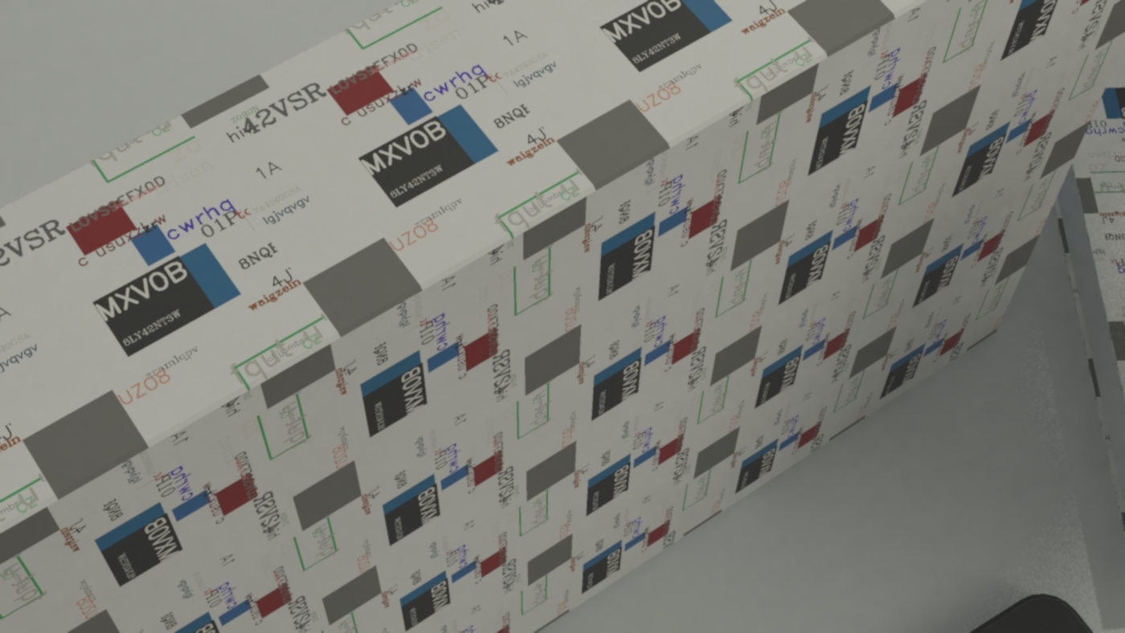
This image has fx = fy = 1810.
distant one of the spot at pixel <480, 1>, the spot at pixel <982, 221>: spot at pixel <982, 221>
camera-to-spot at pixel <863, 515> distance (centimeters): 52.2
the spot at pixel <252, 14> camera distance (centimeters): 61.1
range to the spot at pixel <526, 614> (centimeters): 48.4
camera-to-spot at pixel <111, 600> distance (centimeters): 33.2
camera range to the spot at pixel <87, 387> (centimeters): 30.3
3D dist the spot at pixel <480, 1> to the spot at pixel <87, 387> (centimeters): 10.5
